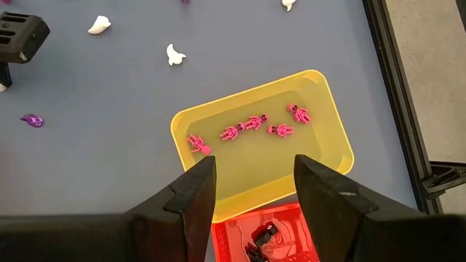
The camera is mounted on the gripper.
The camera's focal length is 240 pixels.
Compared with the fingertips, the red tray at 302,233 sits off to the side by 3.4 inches to the right.
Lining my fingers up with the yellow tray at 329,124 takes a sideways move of 4.3 inches to the right.
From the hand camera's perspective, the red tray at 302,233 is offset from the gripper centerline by 7.4 inches down.
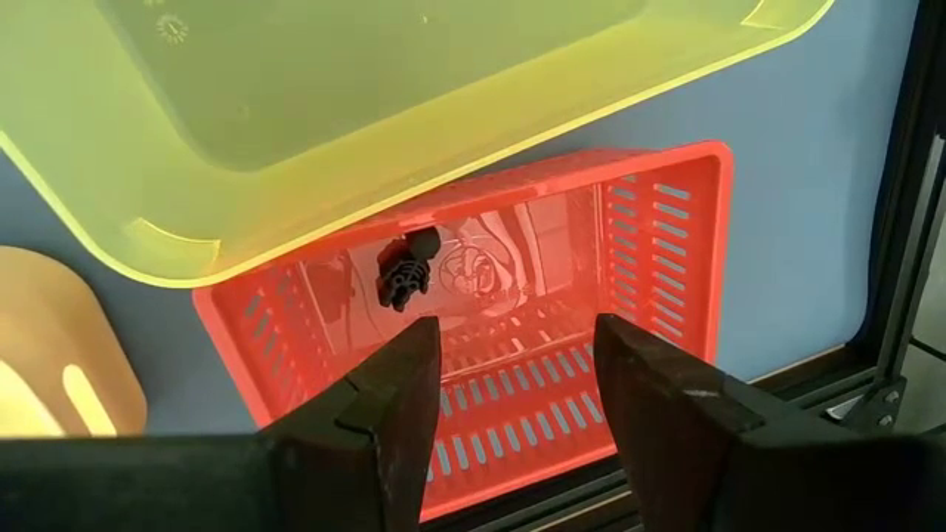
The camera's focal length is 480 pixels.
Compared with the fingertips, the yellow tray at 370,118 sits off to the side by 1.7 inches to the left.
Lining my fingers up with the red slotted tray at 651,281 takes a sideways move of 2.4 inches to the right.
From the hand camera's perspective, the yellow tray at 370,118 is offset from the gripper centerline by 1.8 inches up.
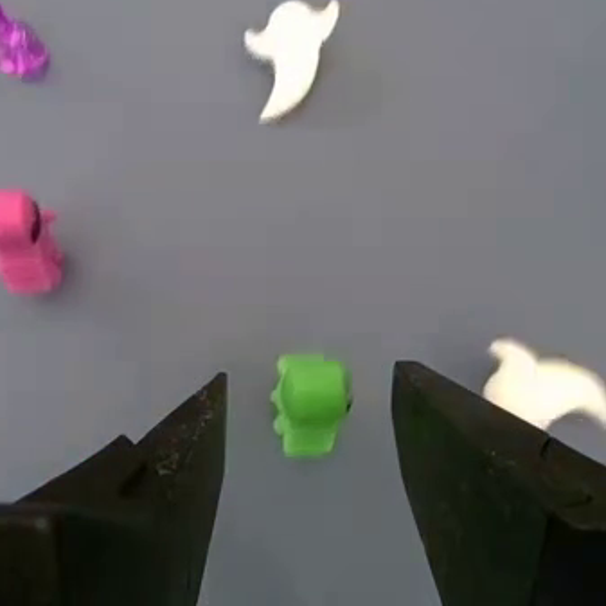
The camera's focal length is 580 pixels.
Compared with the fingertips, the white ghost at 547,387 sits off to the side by 2.3 inches to the right.
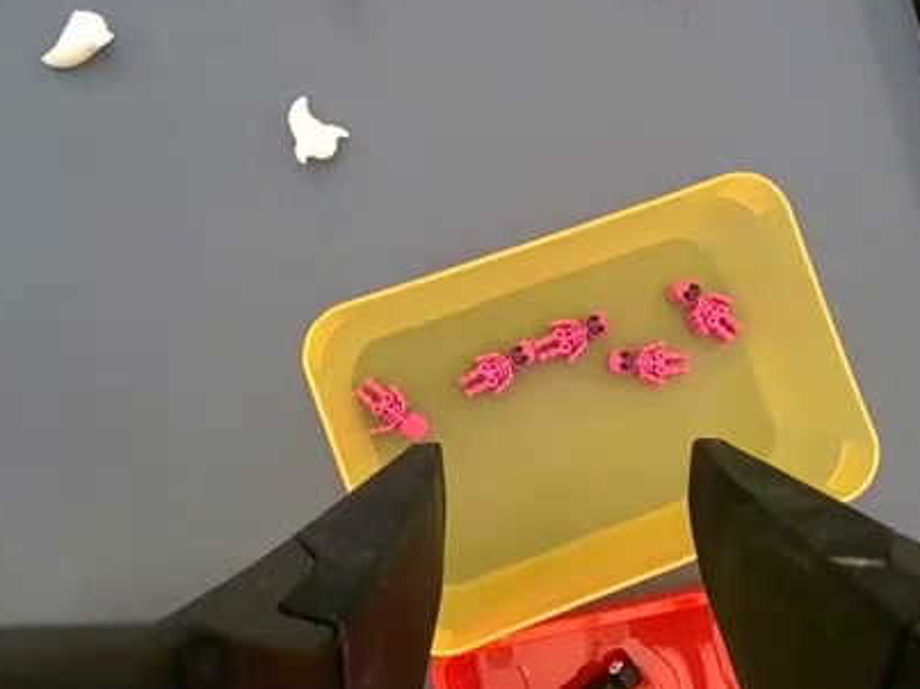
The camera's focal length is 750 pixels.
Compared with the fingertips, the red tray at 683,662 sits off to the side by 2.8 inches to the right.
